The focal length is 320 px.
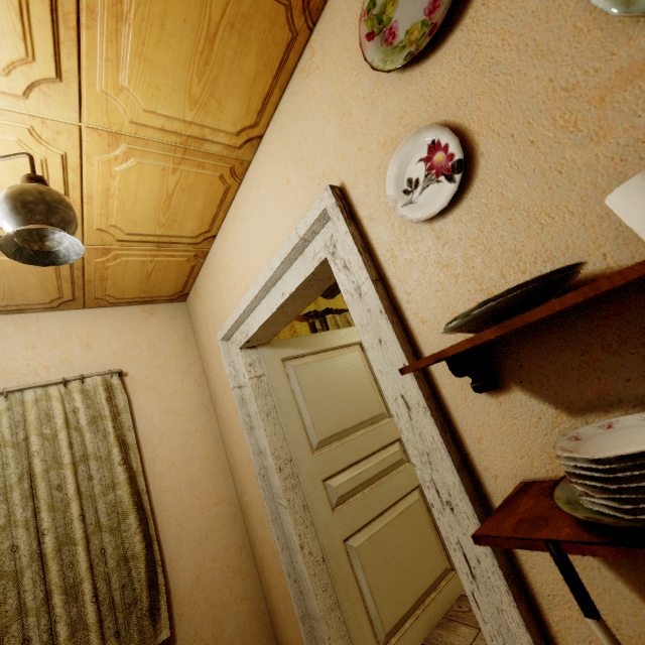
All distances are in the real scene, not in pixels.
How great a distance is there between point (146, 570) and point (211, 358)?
143 centimetres

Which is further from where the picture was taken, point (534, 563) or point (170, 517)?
point (170, 517)

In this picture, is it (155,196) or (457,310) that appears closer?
(457,310)

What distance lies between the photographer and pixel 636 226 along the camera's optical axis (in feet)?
1.84

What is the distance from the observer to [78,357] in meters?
2.39

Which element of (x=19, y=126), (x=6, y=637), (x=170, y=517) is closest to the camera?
(x=19, y=126)

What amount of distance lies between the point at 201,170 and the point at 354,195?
0.98 metres

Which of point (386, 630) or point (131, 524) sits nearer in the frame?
point (386, 630)

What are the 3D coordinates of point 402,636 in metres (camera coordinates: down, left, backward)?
(1.89, -0.48, -1.95)

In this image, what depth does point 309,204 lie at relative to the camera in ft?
4.77

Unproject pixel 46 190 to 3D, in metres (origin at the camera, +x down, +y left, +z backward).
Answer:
(-0.41, 0.86, -1.00)

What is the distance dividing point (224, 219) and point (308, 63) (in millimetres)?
1085

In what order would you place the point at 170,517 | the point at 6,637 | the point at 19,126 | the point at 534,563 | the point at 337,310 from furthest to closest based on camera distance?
the point at 337,310 → the point at 170,517 → the point at 6,637 → the point at 19,126 → the point at 534,563

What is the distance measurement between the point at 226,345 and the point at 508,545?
2.00 m

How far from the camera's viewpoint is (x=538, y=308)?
562mm

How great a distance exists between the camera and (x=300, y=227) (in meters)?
1.42

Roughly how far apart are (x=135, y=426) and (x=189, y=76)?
7.39 ft

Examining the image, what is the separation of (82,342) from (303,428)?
1.81 meters

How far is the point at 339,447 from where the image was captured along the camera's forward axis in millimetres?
2258

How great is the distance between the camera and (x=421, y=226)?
1033 mm

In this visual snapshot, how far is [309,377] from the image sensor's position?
238 cm

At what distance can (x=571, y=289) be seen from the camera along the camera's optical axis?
29.6 inches

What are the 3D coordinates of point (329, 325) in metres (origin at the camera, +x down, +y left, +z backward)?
(0.03, -0.07, -3.64)
